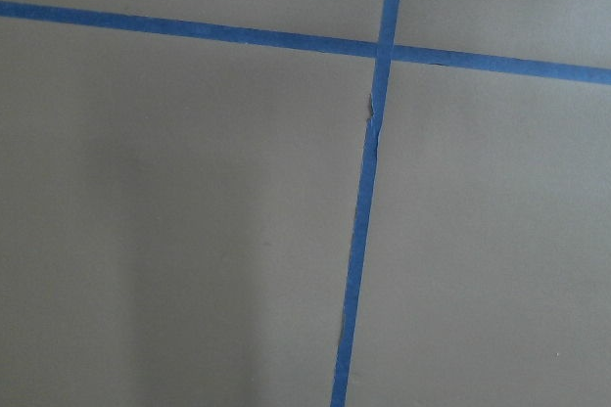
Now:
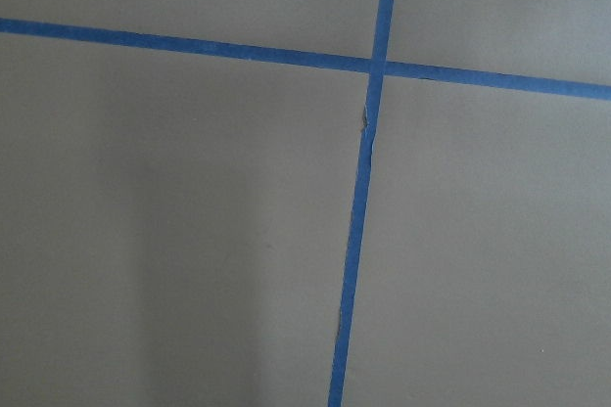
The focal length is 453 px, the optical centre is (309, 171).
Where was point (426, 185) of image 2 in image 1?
[436, 179]
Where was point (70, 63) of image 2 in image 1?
[52, 47]
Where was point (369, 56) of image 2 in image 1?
[376, 39]
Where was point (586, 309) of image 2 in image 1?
[604, 311]
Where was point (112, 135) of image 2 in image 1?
[98, 125]
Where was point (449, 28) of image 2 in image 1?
[462, 9]
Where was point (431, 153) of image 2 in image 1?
[441, 144]
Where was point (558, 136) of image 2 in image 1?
[578, 126]
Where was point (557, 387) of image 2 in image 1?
[573, 393]
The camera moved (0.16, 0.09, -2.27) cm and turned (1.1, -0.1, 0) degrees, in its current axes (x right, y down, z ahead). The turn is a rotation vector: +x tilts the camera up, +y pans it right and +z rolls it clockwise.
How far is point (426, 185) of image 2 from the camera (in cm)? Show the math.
In image 1: (436, 179)
Lens distortion: small
With the camera's turn undone = (436, 179) rotated by (-1.1, 0.1, 0) degrees = (437, 188)
Shift in x = 437 - 426 = 11 px
Pixels from centre = 437 - 309 = 128 px
Depth = (focal length * move right - pixels from centre * move ahead) / shift = (453 * 0.16 - 128 * (-2.27)) / 11 = (72.48 - (-290.56)) / 11 = 363.04 / 11 = 33.0 cm
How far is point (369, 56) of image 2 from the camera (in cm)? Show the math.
In image 1: (376, 39)
Lens distortion: small
With the camera's turn undone = (376, 39) rotated by (-1.1, 0.1, 0) degrees = (376, 48)
Shift in y = 48 - 56 = -8 px, too small to triangulate
Depth ≈ 32.3 cm
